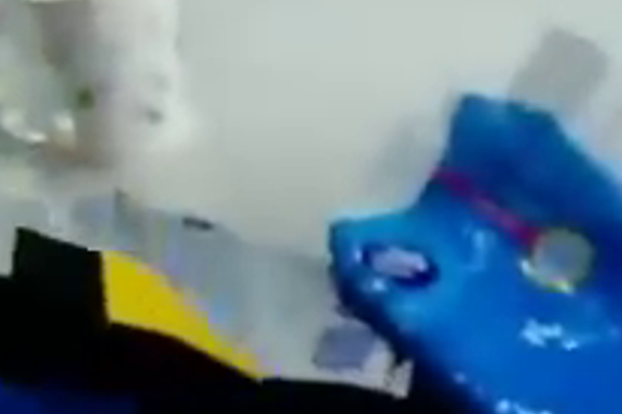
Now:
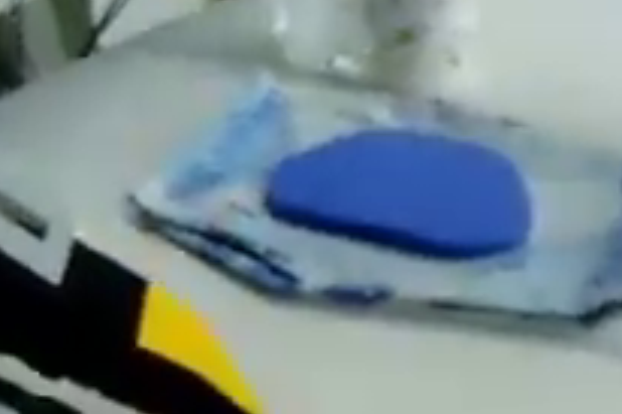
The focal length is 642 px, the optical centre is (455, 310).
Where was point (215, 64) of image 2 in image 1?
out of view
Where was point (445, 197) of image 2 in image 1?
hidden
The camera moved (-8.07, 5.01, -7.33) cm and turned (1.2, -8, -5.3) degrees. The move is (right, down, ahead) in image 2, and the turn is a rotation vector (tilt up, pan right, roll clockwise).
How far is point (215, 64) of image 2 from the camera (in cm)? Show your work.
Same point in image 1: out of view, so can't triangulate
Estimated depth ≈ 38.7 cm
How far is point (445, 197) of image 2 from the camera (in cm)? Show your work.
Same point in image 1: hidden, so can't triangulate
Estimated depth ≈ 23.9 cm
